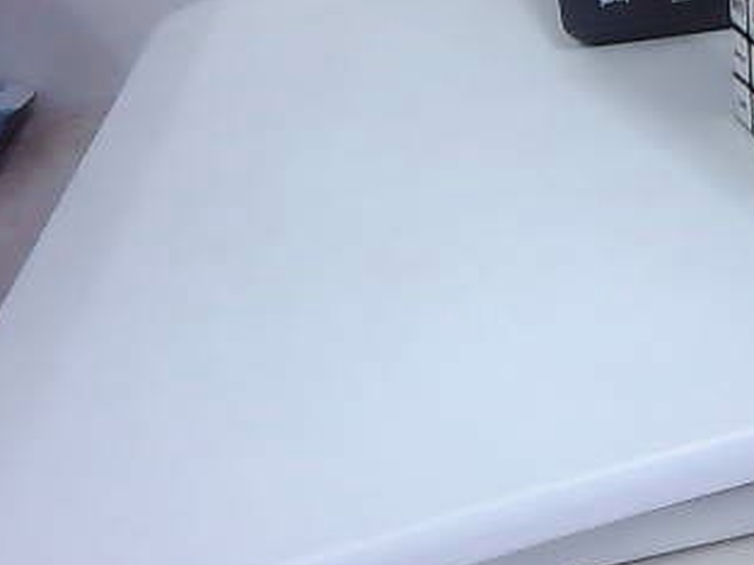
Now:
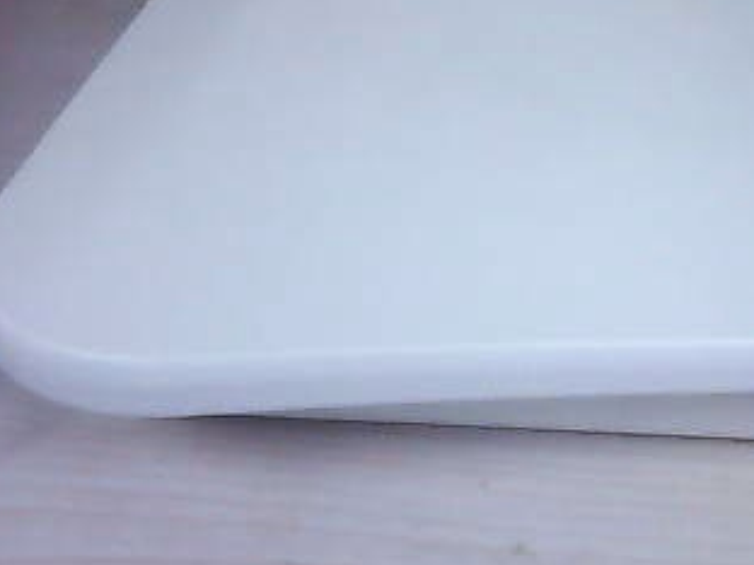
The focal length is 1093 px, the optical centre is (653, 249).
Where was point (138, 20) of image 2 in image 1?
[7, 303]
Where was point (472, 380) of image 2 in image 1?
out of view
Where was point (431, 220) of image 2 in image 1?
[311, 426]
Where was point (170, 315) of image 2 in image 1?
out of view
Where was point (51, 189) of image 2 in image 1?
out of view
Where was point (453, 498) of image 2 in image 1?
out of view
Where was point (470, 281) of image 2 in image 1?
[354, 477]
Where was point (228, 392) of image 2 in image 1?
out of view
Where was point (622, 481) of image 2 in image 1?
out of view
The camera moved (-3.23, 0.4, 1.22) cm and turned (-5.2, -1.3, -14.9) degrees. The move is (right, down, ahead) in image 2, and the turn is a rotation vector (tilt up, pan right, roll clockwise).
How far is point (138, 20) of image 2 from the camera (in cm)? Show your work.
In image 1: (7, 303)
Lens distortion: small
Corrected for the turn = (7, 303) rotated by (5.2, 1.3, 14.9) degrees = (56, 41)
Disparity in x = 56 − 138 = -82 px
Pixels from centre = 56 − 653 = -597 px
Depth = (focal length × move right − pixels from centre × move ahead) / disparity = (1093 × (-3.23) − (-597) × 1.22) / (-82) = (-3530.39 − (-728.34)) / (-82) = -2802.05 / (-82) = 34.2 cm
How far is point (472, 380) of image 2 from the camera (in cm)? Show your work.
In image 1: out of view, so can't triangulate
Estimated depth ≈ 24.8 cm
